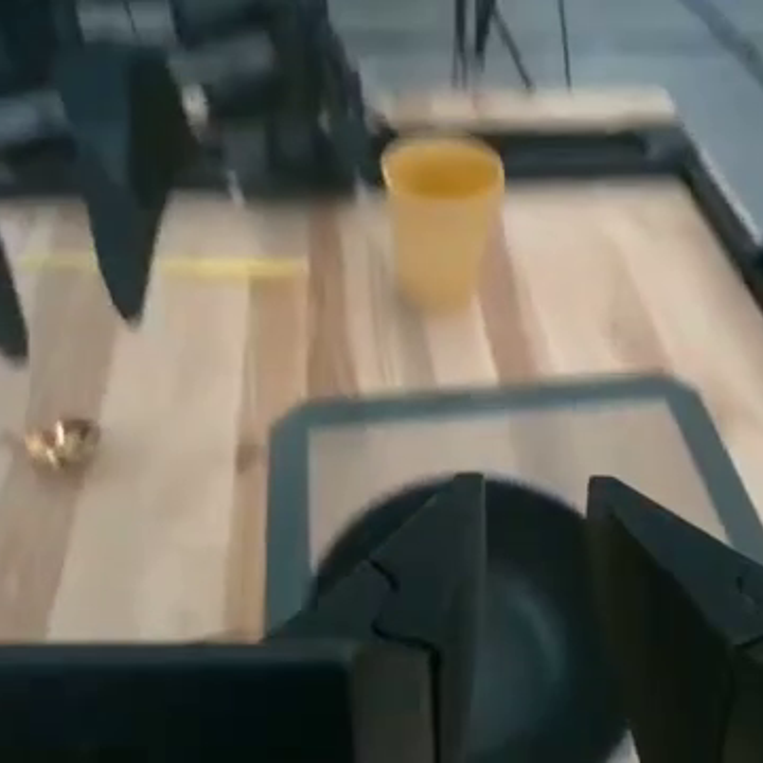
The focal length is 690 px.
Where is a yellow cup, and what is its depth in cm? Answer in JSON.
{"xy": [444, 170], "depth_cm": 47.5}
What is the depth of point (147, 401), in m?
0.44
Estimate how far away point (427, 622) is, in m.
0.06
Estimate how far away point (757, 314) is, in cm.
53.9
